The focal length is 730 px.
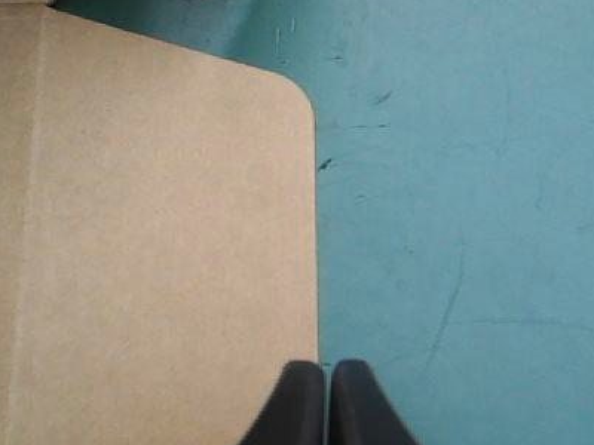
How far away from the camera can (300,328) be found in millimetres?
242

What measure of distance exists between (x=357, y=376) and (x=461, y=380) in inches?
5.38

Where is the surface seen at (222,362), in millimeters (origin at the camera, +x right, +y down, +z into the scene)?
(-24, 46, 239)

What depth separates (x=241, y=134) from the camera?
0.260 m

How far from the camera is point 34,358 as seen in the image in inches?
9.47

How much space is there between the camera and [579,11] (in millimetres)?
271

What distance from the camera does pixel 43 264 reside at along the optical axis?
0.814 feet

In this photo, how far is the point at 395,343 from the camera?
0.241 m

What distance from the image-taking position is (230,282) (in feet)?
0.808

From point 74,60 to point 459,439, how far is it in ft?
0.612

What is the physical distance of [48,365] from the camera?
240mm

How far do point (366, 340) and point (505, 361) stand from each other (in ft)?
0.151

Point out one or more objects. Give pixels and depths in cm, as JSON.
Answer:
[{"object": "flat lid", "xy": [143, 241], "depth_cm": 25.0}, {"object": "table", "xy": [557, 196], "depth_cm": 25.3}]

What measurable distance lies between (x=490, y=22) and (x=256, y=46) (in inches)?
3.42

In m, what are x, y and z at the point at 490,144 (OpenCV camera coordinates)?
(0.069, -0.028, 0.258)
